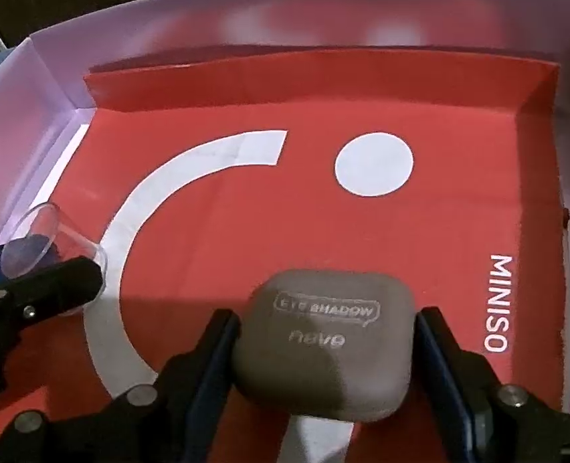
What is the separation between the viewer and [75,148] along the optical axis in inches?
9.19

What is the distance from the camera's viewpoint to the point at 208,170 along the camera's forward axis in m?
0.19

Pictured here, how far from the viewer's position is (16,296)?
121 mm

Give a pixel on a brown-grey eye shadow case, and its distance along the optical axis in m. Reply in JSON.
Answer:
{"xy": [328, 345], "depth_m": 0.102}

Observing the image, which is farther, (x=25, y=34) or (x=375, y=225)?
(x=25, y=34)

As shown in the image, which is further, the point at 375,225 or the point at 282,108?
the point at 282,108

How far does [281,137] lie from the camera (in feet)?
0.61

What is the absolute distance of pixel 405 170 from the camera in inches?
6.19

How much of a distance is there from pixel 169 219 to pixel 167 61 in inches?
3.35

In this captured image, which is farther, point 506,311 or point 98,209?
point 98,209

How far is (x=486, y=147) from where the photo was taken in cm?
15.0

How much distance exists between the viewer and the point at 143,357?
14.6 centimetres

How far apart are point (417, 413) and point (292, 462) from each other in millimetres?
42

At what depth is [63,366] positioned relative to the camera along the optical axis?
0.15 meters

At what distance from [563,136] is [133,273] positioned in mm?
195

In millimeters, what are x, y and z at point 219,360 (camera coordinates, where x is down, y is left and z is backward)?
(32, 17, -98)

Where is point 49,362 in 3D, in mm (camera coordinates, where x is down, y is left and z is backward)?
(58, 105, -154)
